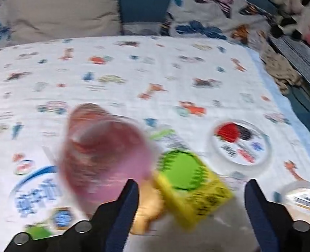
the white cartoon-print cloth at (125, 69) distance from lens: 0.406 m
depth of pixel (217, 226): 0.214 m
pixel (306, 88)–pixel (105, 176) distance: 1.090 m
depth at pixel (291, 84): 0.954 m
closer to camera (pixel (185, 60) vs pixel (199, 113)): pixel (199, 113)
measured distance the white cartoon-print cloth at (125, 69) to pixel (217, 226): 0.310 m
